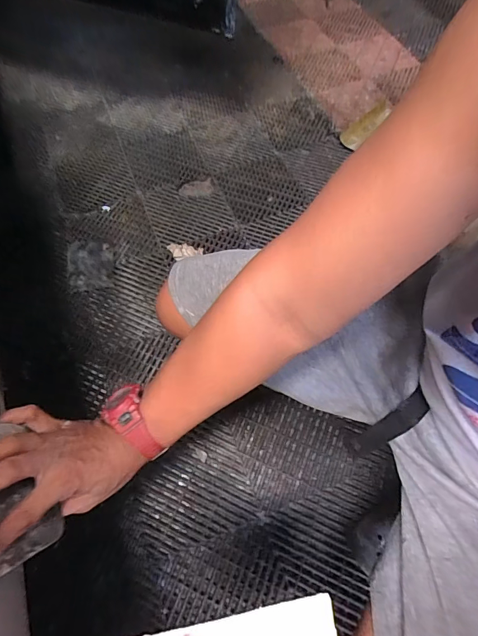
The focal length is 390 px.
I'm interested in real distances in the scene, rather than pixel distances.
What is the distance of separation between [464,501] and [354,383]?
5.88 inches

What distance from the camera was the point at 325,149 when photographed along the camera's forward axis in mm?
1097

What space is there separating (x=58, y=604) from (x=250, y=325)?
614 mm

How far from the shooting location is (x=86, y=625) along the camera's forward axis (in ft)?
2.021

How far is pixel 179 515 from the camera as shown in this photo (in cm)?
69.5

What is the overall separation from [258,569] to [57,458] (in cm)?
46.3

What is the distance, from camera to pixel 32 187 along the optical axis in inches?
37.92

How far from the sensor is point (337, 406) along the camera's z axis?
519 mm

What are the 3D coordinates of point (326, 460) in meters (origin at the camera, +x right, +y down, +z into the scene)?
(0.161, 0.265, 0.744)

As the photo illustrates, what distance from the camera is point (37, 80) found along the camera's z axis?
117.4cm

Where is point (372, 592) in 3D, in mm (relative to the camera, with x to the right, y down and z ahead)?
(125, 259, 384)

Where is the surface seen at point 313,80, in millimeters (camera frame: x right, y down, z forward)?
(239, -766, 1224)

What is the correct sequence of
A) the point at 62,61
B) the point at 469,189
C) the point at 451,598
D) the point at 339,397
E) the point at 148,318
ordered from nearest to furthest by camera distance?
the point at 469,189
the point at 451,598
the point at 339,397
the point at 148,318
the point at 62,61

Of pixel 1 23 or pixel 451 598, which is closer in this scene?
pixel 451 598

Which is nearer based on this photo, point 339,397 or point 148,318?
point 339,397

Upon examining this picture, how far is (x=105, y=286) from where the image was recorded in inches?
34.91

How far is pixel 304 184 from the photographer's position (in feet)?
3.390

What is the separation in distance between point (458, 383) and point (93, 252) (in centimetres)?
81.6

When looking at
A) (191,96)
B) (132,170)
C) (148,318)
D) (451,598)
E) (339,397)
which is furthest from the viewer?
(191,96)

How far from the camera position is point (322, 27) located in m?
1.382

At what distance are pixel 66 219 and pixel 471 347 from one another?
3.111ft

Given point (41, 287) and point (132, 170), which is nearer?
point (41, 287)

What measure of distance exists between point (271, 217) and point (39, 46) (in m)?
1.123
